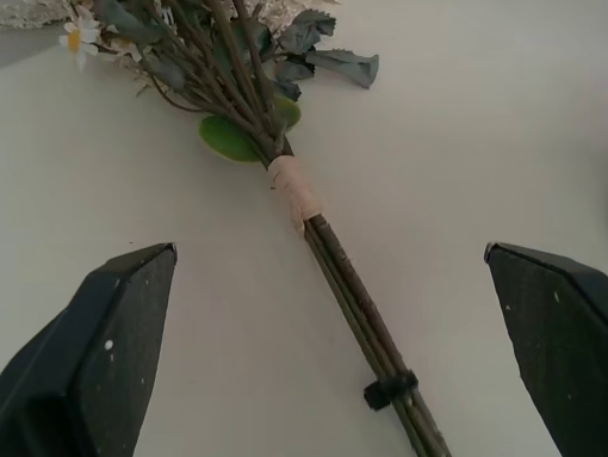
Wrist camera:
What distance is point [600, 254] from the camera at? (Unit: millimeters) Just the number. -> 196
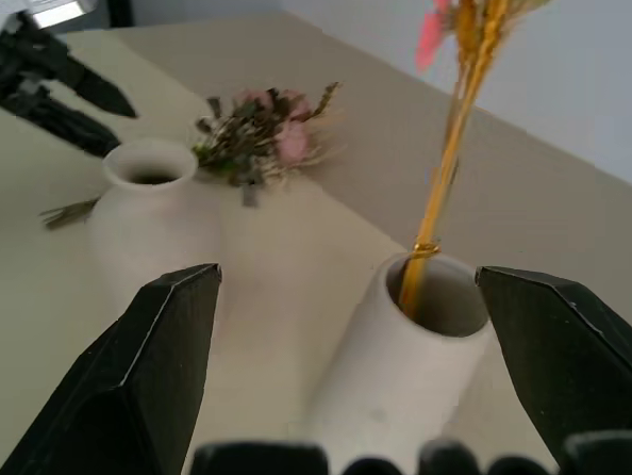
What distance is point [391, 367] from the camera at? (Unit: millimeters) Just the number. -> 187
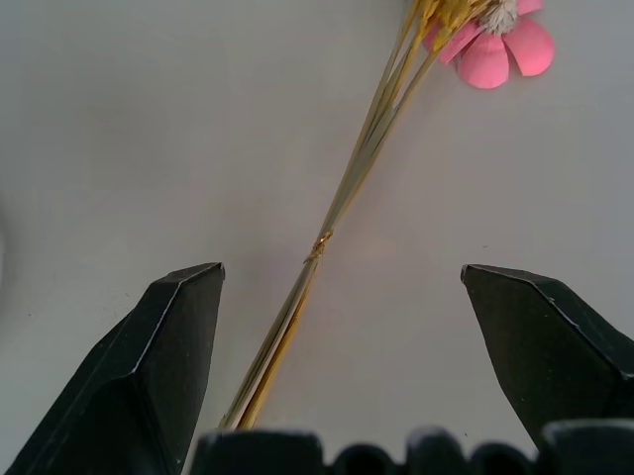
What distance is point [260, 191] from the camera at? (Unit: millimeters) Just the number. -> 142
